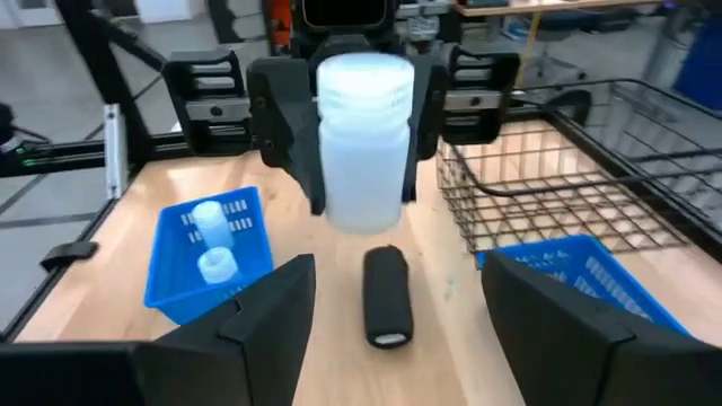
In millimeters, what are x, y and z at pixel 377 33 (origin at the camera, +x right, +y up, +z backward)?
(8, 93, -198)

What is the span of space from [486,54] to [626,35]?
13.727 ft

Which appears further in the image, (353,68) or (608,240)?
(608,240)

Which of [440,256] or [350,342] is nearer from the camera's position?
[350,342]

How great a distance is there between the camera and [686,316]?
328mm

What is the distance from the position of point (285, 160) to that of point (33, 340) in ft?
1.311

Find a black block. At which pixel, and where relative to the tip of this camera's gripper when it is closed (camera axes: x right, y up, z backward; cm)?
(385,294), offset (1.0, -6.5, -22.5)

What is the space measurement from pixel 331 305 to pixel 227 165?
352 mm

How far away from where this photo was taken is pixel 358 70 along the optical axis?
113mm

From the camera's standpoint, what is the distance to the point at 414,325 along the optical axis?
343 mm

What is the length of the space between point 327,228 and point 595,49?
3597 millimetres

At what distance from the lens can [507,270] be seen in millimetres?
90

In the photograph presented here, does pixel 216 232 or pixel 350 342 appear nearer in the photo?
pixel 350 342

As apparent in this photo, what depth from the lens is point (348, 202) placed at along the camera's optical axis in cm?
13.1

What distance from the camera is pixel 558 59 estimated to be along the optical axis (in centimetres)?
292.6

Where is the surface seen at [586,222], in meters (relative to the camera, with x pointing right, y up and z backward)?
(0.267, -0.023, -0.432)

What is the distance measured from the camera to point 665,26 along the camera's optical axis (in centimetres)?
231.3

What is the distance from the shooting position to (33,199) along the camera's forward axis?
2.048 meters

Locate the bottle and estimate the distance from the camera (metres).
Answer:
(363,134), 0.115 metres
